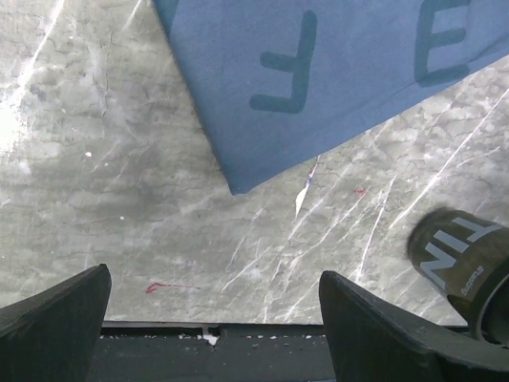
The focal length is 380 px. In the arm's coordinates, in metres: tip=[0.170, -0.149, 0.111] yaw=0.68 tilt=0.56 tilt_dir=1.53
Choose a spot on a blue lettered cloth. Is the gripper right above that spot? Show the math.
Blue lettered cloth: pixel (344, 67)
Where the gripper would land: (157, 189)
Gap right in the picture ≈ 0.121 m
Gap up in the picture ≈ 0.070 m
Picture right, in the arm's axes = (cos(yaw), sin(yaw)) = (cos(0.68), sin(0.68)) = (0.778, 0.629)
Picture up, in the arm's axes = (-sin(yaw), cos(yaw)) = (-0.629, 0.778)
Move = gap right × picture right + gap up × picture up = 0.121 × (0.778, 0.629) + 0.070 × (-0.629, 0.778) = (0.050, 0.131) m
Goal = tip + move = (0.170, -0.149) + (0.050, 0.131) = (0.220, -0.018) m
Length of the move = √(0.050² + 0.131²) = 0.140 m
Lined up (within 0.02 m)? 0.140 ≥ 0.02, so no
